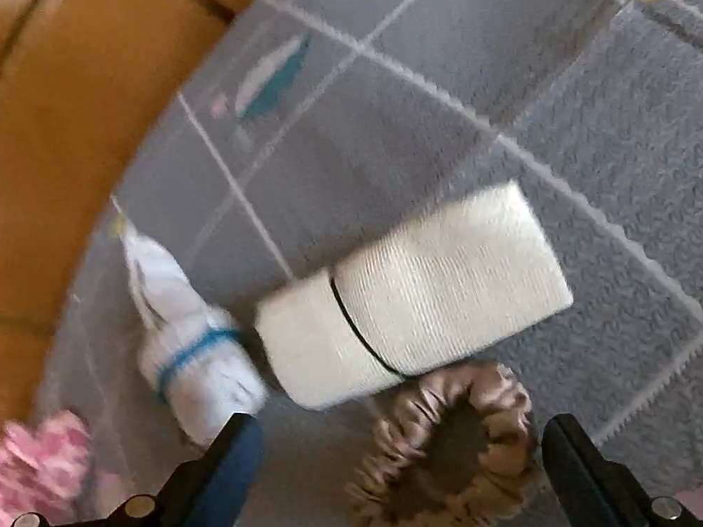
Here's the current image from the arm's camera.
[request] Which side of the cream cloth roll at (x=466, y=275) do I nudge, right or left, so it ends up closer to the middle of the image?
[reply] right
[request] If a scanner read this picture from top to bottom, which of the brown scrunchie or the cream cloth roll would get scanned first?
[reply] the cream cloth roll
